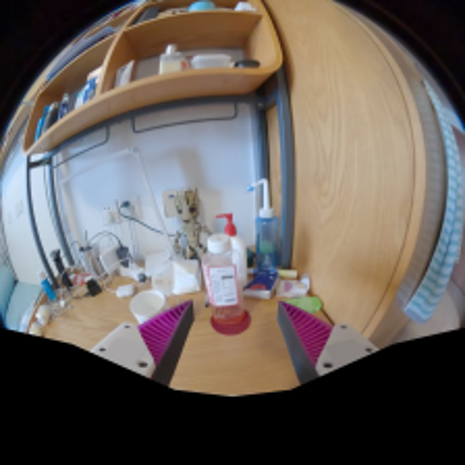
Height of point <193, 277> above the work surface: 0.053 metres
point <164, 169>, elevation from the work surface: 0.304 metres
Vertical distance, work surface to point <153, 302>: 0.078 metres
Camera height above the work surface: 0.315 metres
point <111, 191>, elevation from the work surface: 0.272 metres
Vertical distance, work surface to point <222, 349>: 0.000 metres
